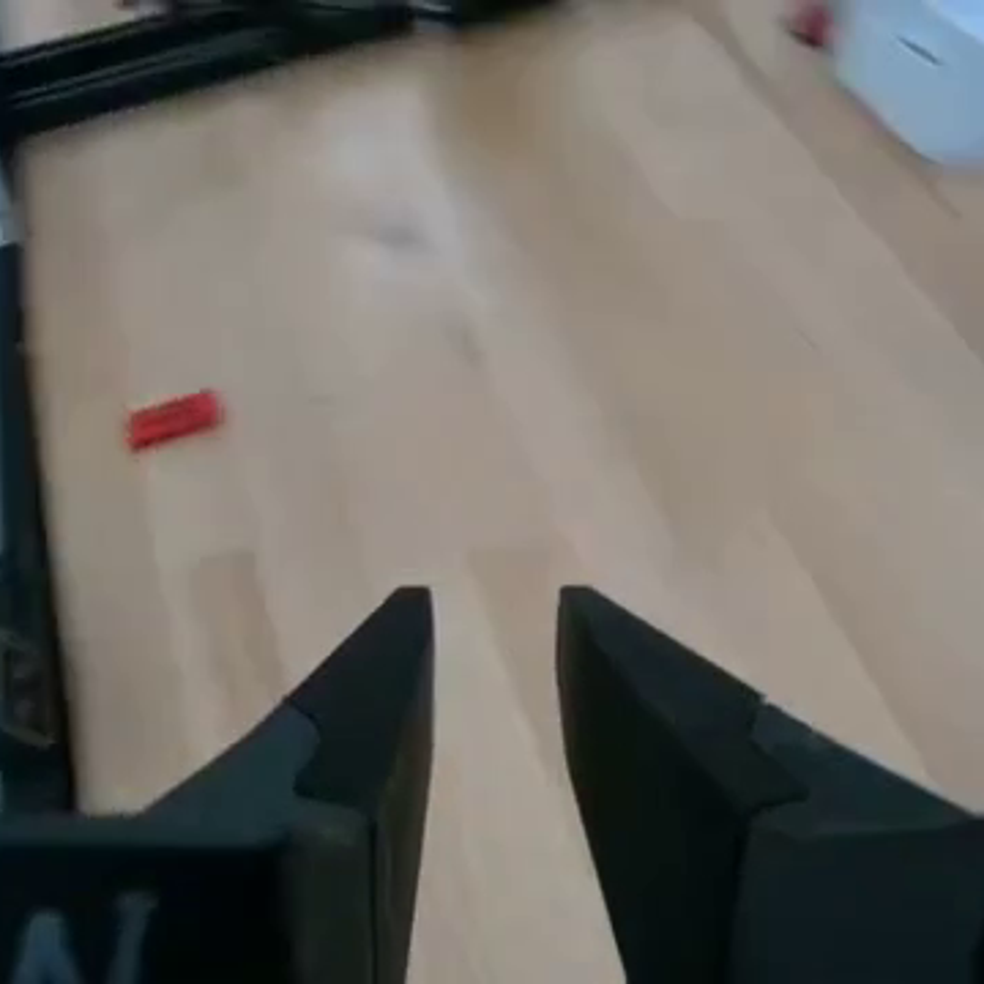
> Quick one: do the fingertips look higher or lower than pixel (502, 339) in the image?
lower
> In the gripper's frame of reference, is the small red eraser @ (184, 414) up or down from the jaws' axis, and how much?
7.5 centimeters down
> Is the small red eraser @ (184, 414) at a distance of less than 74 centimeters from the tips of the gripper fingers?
yes
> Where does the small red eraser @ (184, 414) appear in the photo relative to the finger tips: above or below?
above
